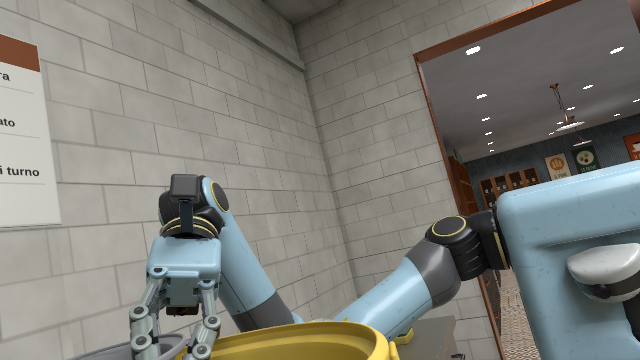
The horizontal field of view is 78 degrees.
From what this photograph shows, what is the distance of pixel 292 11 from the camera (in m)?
2.326

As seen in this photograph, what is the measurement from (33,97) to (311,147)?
146.5 centimetres

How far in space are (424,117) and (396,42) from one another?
0.455 metres

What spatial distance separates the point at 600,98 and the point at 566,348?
8.330 metres

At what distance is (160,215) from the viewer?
0.465 m

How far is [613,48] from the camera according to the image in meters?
4.474

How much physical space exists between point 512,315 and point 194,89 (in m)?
4.188

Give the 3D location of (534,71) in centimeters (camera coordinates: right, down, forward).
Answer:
(251.5, -127.2, 463.2)

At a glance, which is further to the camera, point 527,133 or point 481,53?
point 527,133

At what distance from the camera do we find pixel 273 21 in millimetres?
2228

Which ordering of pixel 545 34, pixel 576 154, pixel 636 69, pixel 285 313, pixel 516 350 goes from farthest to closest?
1. pixel 576 154
2. pixel 636 69
3. pixel 545 34
4. pixel 516 350
5. pixel 285 313

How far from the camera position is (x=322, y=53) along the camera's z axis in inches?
93.32

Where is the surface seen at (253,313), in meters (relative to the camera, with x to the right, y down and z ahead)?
(-0.086, 0.173, 0.512)

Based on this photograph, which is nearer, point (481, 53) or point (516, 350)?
point (516, 350)

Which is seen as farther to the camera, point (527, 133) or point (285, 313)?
point (527, 133)

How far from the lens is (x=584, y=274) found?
1.920 ft

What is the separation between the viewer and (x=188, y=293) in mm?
379

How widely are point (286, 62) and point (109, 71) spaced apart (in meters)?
1.244

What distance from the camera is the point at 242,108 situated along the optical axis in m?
1.670

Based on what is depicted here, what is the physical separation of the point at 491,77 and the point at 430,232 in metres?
4.289

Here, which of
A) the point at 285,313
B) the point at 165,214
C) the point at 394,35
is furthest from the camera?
the point at 394,35

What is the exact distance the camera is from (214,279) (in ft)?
1.256

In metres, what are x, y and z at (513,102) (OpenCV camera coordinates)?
(2.906, -1.164, 5.933)
